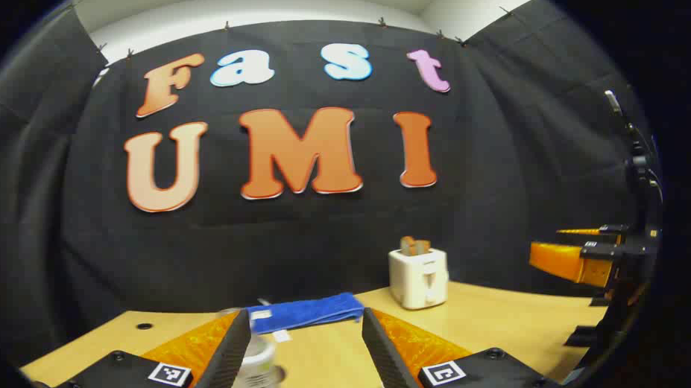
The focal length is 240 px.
The depth of the spot at (x=486, y=314) is 427 mm.
Subtracting the depth of the spot at (x=341, y=366) from that of the spot at (x=416, y=202) gives 422 mm.
The camera sees the spot at (x=430, y=123) at a depth of 758 mm.
